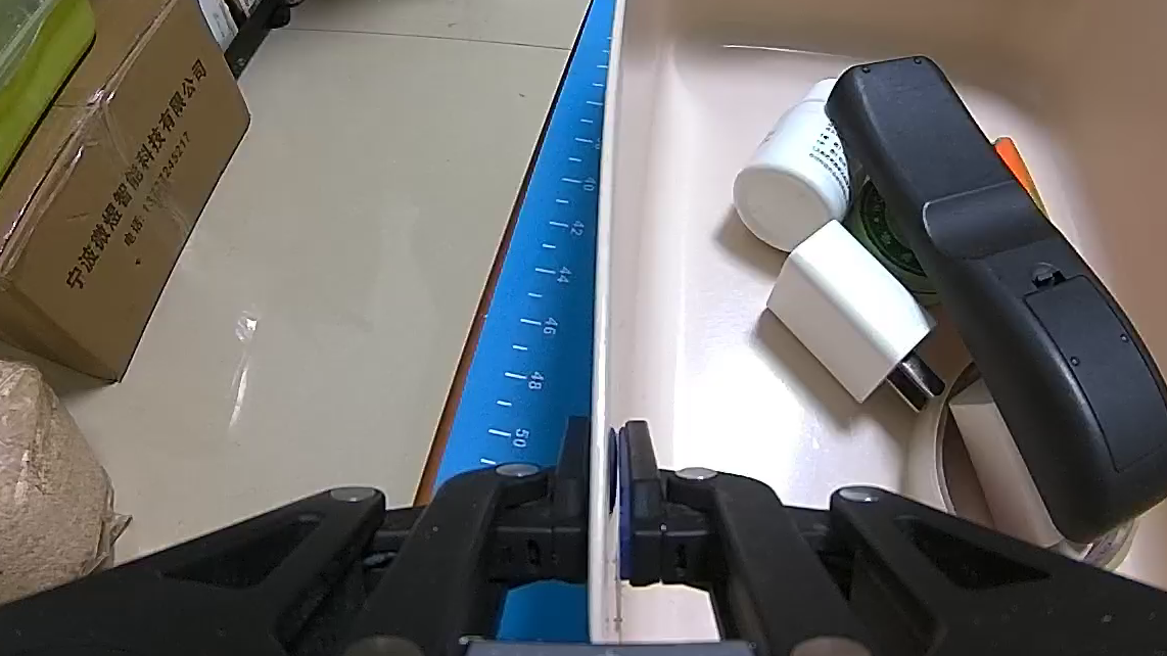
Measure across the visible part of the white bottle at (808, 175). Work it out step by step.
Actual span ≈ 3.7 cm
Opposite edges: (771, 132), (844, 216)
Span in pixels = sqrt((844 - 771)^2 + (216 - 132)^2) = 111 px
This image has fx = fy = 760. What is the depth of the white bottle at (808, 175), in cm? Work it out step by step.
Distance = focal length * actual span / span in pixels = 760 * 3.7 / 111 = 25.3 cm
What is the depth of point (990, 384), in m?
0.188
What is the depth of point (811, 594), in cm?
6.7
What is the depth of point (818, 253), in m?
0.224
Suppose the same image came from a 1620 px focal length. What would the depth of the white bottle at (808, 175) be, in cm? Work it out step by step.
Distance = focal length * actual span / span in pixels = 1620 * 3.7 / 111 = 54.0 cm
